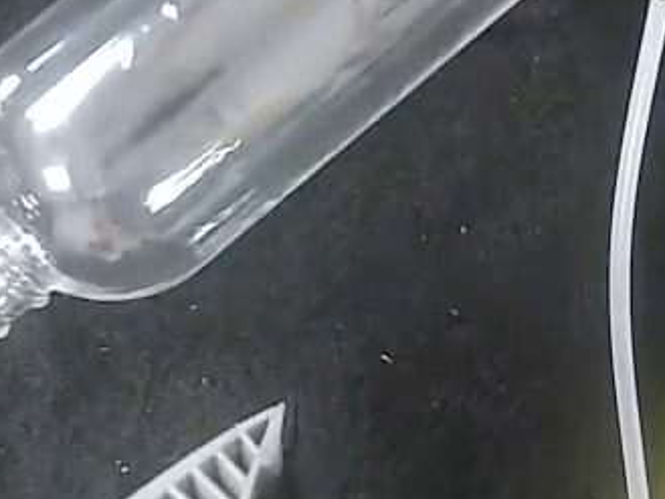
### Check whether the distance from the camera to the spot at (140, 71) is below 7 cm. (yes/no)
No.

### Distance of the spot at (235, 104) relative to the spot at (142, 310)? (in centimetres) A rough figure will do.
About 5 cm apart.

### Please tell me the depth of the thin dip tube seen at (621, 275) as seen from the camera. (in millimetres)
Approximately 154 mm.

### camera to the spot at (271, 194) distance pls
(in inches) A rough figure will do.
I'd say 6 in.

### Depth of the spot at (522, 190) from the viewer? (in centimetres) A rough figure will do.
I'd estimate 16 cm.

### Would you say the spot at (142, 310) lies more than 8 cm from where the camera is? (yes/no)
Yes.

